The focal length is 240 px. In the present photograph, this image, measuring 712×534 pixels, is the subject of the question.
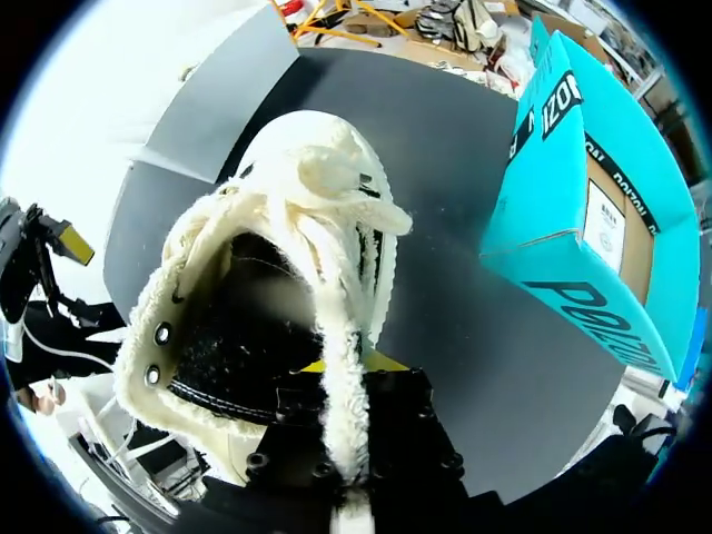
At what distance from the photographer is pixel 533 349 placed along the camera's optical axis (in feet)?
0.689

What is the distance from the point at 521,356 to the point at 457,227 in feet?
0.570

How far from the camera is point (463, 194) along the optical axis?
0.238 meters

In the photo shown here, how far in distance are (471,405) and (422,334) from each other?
0.116 m

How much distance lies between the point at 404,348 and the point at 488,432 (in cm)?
17.7

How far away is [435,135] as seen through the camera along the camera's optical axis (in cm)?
24.7

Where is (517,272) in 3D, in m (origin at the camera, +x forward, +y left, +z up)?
(0.181, -0.149, -0.008)

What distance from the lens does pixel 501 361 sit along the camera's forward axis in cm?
21.7

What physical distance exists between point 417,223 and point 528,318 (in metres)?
0.175

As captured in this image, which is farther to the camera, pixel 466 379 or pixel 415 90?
pixel 415 90

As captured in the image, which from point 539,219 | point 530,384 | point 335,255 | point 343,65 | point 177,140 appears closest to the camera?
point 335,255

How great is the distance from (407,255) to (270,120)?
0.908 ft

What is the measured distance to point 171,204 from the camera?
30.9 centimetres

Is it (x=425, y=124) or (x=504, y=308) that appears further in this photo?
(x=425, y=124)

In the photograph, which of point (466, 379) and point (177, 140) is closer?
point (466, 379)

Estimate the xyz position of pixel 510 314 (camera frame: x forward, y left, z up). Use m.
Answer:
(0.220, -0.172, -0.057)

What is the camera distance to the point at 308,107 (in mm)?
279

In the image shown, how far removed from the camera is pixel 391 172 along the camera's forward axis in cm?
25.2

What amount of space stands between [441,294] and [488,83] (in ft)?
1.089

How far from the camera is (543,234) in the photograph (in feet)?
0.364

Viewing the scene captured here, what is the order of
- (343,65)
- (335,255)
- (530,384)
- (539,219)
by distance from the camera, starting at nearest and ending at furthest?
1. (335,255)
2. (539,219)
3. (530,384)
4. (343,65)

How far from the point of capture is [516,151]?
202 millimetres

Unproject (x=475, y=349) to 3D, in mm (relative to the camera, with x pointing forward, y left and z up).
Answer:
(224, -131, -95)
